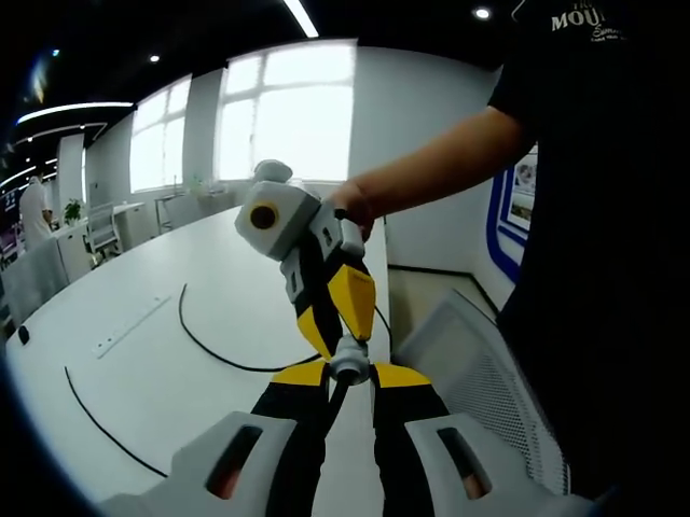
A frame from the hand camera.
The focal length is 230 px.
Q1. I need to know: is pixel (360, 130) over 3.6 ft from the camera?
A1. yes

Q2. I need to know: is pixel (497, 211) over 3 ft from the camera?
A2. yes

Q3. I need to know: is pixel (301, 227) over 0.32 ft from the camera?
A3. yes

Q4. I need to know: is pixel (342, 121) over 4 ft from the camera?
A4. yes

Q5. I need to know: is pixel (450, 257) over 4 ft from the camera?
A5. yes

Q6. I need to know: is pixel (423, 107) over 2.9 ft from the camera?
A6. yes

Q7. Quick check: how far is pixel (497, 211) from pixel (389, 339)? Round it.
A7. around 7 ft

